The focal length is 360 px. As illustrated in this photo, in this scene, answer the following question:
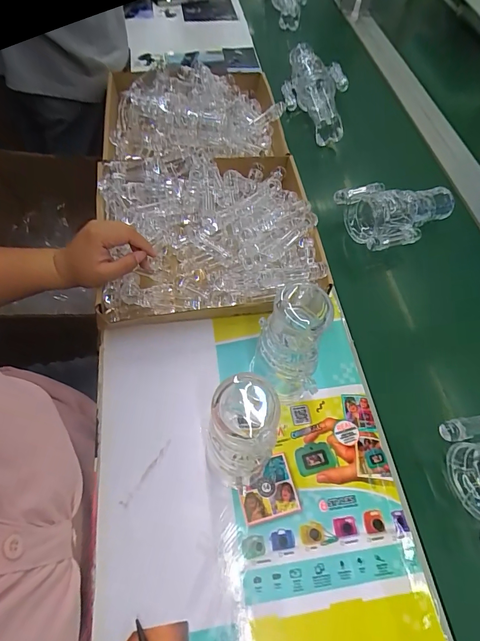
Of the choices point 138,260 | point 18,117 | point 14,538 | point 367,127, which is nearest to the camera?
point 14,538

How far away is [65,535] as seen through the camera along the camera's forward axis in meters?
0.300

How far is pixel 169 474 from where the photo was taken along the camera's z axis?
40.3 cm

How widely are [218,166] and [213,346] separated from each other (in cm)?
30.4

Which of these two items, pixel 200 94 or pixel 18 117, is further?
pixel 18 117

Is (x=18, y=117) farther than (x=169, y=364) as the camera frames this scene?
Yes

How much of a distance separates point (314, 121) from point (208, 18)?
45.4cm

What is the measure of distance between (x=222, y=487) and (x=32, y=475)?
193 millimetres

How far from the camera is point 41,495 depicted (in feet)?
0.924

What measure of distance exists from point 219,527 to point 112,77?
2.459 ft

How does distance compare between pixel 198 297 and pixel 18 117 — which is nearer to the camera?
pixel 198 297

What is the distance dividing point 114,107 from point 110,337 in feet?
1.489

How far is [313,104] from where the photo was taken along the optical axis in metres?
0.759

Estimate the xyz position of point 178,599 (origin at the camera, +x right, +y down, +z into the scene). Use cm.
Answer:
(-5.9, 26.7, 35.0)

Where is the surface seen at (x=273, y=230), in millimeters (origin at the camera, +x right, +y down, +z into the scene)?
(47, -125, 509)

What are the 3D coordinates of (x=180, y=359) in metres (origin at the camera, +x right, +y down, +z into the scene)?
(-0.076, 0.050, 0.465)

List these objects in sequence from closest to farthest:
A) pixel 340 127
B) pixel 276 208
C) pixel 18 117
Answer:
pixel 276 208 < pixel 340 127 < pixel 18 117

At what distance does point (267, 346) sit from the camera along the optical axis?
366mm

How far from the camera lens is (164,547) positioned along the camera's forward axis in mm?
372

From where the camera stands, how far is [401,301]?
65.1cm

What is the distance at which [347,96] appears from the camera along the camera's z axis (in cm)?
80.3

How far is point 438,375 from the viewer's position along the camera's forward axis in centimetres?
67.9

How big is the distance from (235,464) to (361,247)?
0.431m
